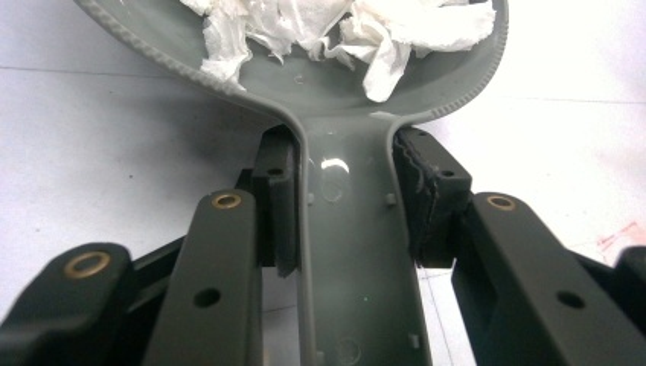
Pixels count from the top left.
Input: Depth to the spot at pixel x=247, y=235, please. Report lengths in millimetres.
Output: 65 mm
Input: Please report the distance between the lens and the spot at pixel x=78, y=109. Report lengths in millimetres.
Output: 114 mm
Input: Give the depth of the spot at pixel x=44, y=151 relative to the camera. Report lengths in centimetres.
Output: 10.6 cm
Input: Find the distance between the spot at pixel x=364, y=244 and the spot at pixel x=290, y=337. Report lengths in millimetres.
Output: 49 mm
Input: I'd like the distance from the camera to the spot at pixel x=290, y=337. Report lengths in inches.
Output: 4.3 in
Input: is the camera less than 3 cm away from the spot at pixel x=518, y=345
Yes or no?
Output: no
